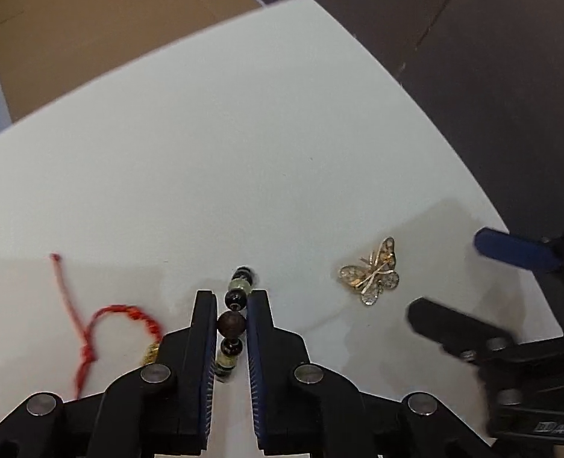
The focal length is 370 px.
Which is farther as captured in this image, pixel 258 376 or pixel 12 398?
pixel 12 398

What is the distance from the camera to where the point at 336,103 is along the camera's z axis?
9.66 inches

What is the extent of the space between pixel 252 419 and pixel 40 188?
0.178 m

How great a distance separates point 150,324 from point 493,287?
0.225 m

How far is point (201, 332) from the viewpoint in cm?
9.8

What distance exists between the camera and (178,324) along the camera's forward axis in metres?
0.184

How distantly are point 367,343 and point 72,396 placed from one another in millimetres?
166

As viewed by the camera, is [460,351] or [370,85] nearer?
[460,351]

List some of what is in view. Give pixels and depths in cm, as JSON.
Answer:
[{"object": "white table", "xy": [166, 173], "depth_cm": 20.5}]

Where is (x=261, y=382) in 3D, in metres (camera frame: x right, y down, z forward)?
(-0.004, 0.037, 0.084)

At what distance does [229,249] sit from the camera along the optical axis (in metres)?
0.202

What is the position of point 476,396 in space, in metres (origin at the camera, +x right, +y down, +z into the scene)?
(0.134, 0.113, 0.208)

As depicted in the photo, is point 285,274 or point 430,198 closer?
point 285,274

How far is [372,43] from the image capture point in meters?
0.678

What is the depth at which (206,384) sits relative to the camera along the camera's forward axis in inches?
3.21

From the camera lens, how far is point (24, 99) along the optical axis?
640 mm

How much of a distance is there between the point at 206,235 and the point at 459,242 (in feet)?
0.551

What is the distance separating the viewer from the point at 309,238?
214 mm
